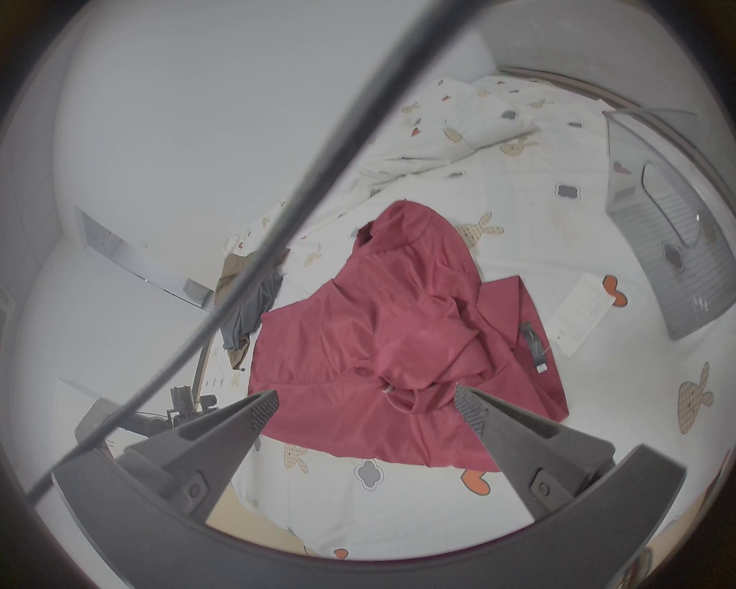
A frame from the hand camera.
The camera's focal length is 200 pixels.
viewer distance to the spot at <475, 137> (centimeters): 33.8
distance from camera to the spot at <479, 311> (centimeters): 22.2
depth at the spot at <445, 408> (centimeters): 20.2
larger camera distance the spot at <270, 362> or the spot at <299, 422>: spot at <270, 362>
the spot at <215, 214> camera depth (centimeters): 115.5
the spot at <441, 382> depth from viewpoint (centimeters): 19.5
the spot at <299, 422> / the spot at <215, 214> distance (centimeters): 150.9
